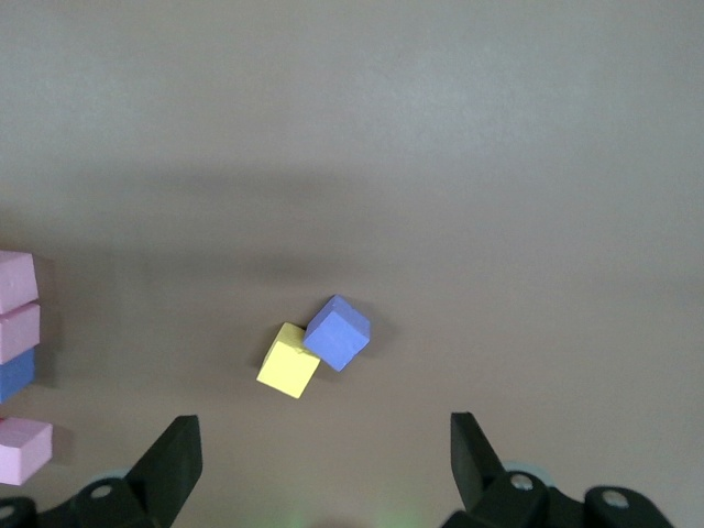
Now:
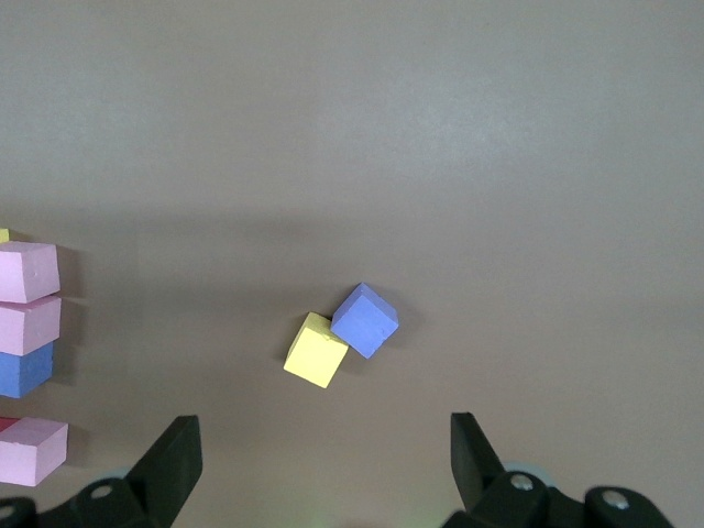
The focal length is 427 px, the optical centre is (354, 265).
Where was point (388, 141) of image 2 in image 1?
[362, 156]
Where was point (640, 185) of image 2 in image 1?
[616, 203]
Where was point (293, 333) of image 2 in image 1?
[267, 343]
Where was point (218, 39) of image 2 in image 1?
[188, 49]
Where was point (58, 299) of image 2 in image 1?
[37, 306]
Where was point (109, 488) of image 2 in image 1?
on the gripper
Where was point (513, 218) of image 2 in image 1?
[487, 234]
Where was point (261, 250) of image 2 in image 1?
[236, 261]
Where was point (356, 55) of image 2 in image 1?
[330, 68]
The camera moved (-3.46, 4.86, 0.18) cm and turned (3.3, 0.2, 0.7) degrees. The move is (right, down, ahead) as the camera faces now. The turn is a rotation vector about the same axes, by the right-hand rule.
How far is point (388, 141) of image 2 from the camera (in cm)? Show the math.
Match in image 1: (362, 156)
Lens distortion: small
Without the rotation = (362, 156) rotated by (-3.3, -0.2, -0.7) degrees = (359, 182)
Parallax in y = 182 − 141 = 41 px
Pixels from centre = 182 − 265 = -83 px
Depth = (focal length × move down − pixels from centre × move ahead) / parallax = (427 × 4.86 − (-83) × 0.18) / 41 = (2075.22 − (-14.94)) / 41 = 2090.16 / 41 = 51.0 cm
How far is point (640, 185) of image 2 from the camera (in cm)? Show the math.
Match in image 1: (616, 203)
Lens distortion: small
Without the rotation = (616, 203) rotated by (-3.3, -0.2, -0.7) degrees = (612, 225)
Parallax in y = 225 − 185 = 40 px
Pixels from centre = 225 − 265 = -40 px
Depth = (focal length × move down − pixels from centre × move ahead) / parallax = (427 × 4.86 − (-40) × 0.18) / 40 = (2075.22 − (-7.2)) / 40 = 2082.42 / 40 = 52.1 cm
